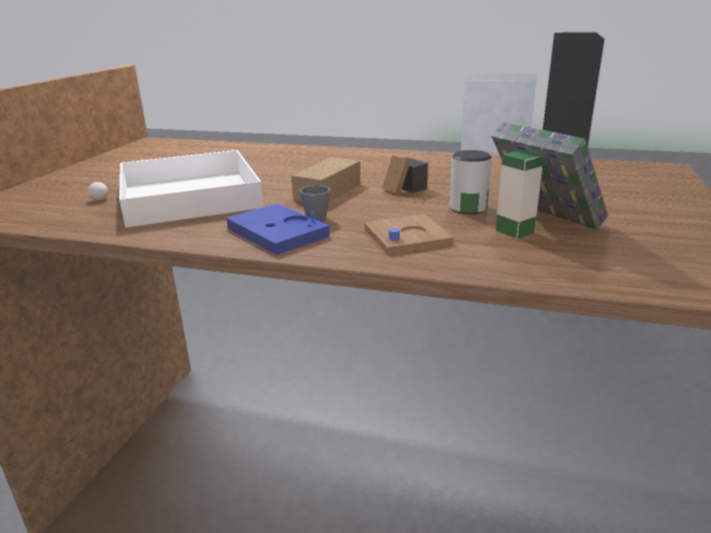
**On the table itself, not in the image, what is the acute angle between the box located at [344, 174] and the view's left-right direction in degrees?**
60 deg

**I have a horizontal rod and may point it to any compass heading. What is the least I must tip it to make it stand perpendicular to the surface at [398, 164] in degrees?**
23 deg

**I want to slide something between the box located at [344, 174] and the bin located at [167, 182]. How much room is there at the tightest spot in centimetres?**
6.8 cm

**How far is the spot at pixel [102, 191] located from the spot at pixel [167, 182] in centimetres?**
16.1 cm

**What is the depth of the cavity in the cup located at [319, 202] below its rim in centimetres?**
5.5 cm

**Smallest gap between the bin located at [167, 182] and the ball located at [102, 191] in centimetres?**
3.2 cm

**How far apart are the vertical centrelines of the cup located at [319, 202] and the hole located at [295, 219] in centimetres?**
6.8 cm

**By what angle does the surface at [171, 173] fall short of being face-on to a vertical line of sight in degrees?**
90 deg

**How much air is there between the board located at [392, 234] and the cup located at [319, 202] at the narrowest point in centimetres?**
8.6 cm

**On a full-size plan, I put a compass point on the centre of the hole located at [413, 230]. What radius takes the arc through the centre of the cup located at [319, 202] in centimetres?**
20.5 cm

